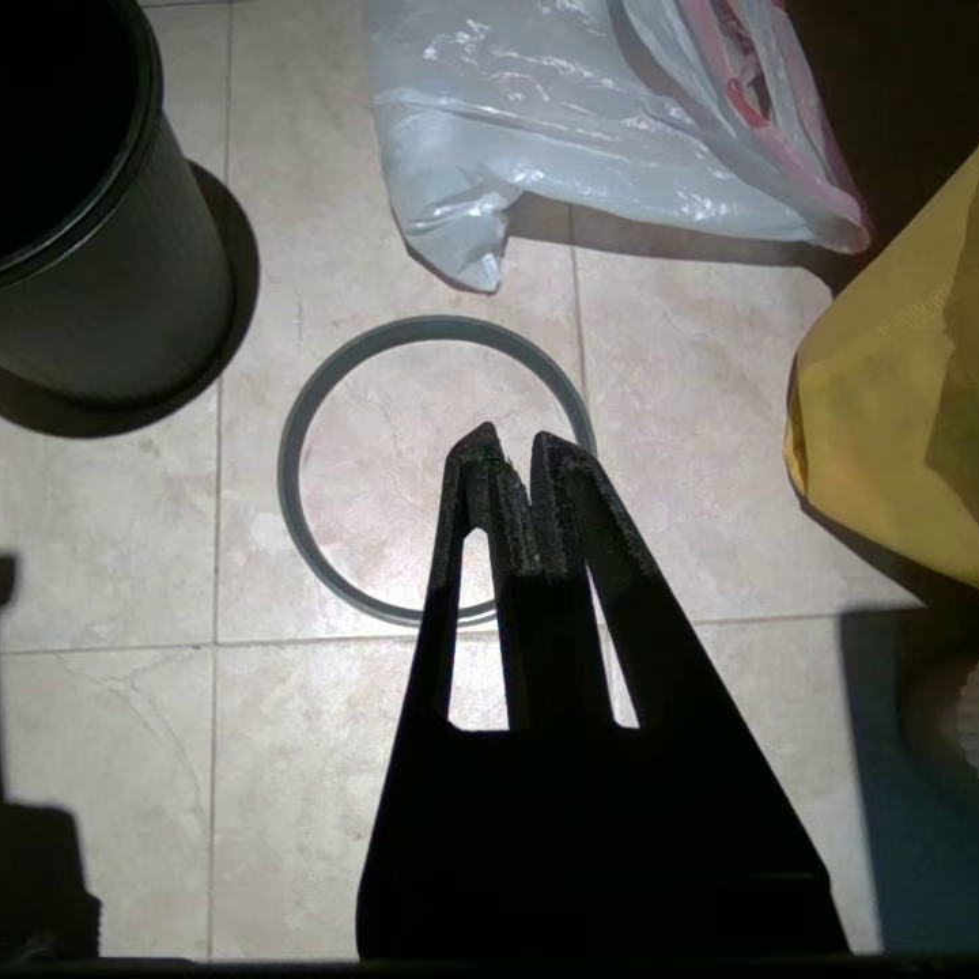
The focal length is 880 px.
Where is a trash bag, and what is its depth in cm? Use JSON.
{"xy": [627, 106], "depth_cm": 70.2}
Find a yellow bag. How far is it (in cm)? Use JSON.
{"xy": [978, 443], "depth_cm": 54.2}
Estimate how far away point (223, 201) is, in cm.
77.3
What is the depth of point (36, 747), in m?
0.672
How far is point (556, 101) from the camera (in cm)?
70.8
